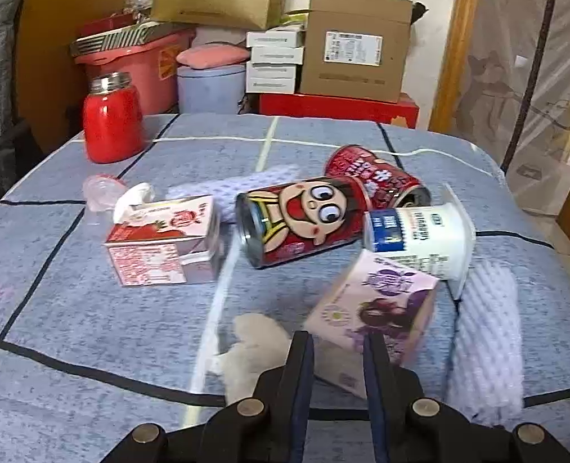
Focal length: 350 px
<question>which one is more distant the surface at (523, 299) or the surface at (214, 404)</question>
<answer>the surface at (523, 299)</answer>
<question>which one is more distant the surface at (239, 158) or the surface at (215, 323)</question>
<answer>the surface at (239, 158)</answer>
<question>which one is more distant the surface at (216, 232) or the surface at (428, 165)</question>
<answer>the surface at (428, 165)</answer>
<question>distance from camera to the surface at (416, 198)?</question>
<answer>25.8 cm</answer>
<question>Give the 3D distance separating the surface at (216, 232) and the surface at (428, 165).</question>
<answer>27.4 cm</answer>
